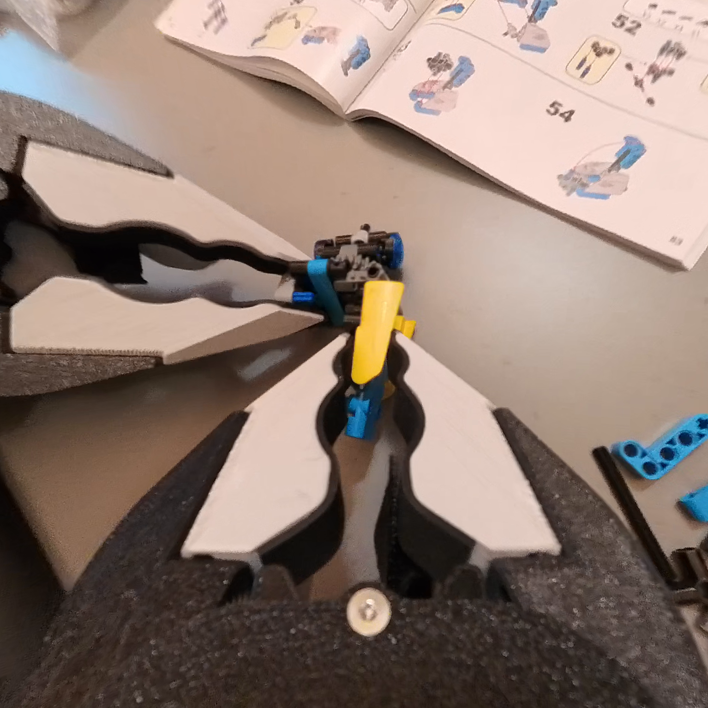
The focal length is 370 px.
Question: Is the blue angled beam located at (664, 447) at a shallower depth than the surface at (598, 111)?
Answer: Yes

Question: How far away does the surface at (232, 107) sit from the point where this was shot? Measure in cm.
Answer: Approximately 24.6 cm

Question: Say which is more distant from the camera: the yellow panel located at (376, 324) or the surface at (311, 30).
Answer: The surface at (311, 30)

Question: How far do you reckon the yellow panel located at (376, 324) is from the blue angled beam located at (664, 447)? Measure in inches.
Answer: Approximately 4.4 in

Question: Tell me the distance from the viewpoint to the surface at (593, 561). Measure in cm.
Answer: Approximately 5.7 cm

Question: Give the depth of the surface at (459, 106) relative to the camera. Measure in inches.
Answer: Approximately 7.3 in

